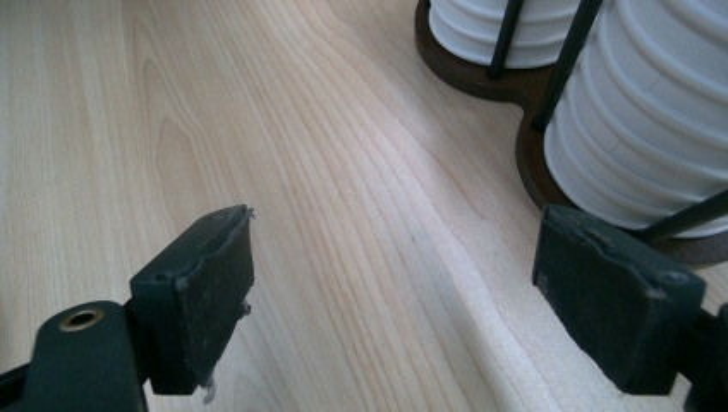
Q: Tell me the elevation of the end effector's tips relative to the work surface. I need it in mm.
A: The drop is 61 millimeters.
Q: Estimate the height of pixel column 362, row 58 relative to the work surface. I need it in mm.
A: It's 0 millimeters up.
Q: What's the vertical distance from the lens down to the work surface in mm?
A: The camera is at 167 millimeters.
